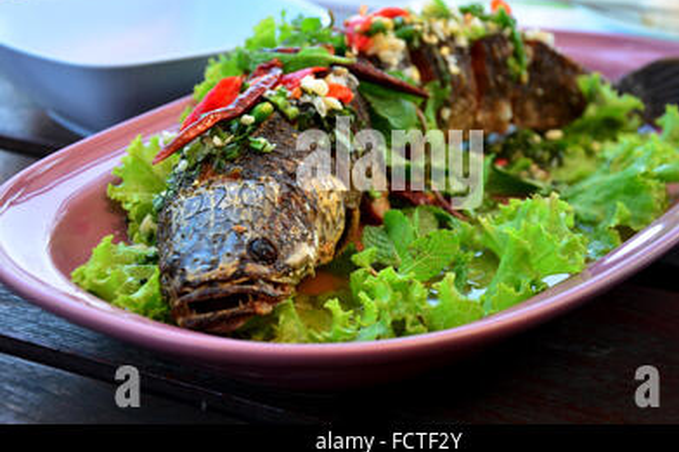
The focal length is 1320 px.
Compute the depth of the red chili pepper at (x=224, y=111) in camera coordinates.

about 495 mm

